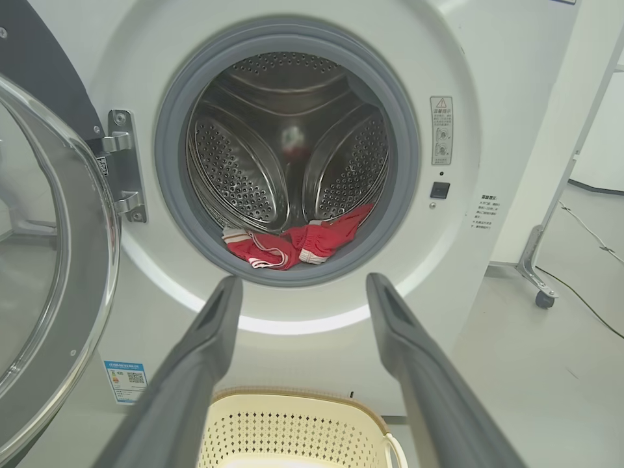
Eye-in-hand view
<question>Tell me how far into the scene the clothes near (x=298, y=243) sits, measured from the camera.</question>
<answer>0.509 m</answer>
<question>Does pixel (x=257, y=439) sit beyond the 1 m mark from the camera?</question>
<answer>No</answer>
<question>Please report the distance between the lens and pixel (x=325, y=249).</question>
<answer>0.489 m</answer>
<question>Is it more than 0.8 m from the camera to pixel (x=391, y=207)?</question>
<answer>No</answer>
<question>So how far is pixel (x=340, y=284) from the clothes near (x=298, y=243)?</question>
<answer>0.093 m</answer>
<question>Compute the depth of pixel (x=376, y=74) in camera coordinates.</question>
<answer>0.366 m</answer>
